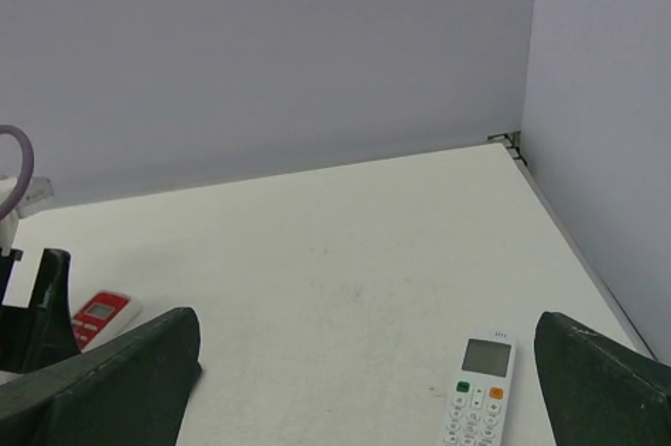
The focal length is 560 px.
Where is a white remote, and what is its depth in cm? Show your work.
Pixel: (471, 438)
Opposite edges: (447, 402), (506, 413)
Apparent size = √((506 − 447)² + (413 − 402)²) = 60 px
Real size ≈ 4.5 cm
Depth = focal length × real size / apparent size = 560 × 4.5 / 60 = 42.0 cm
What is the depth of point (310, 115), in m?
0.737
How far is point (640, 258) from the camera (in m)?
0.528
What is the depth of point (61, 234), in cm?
66.2
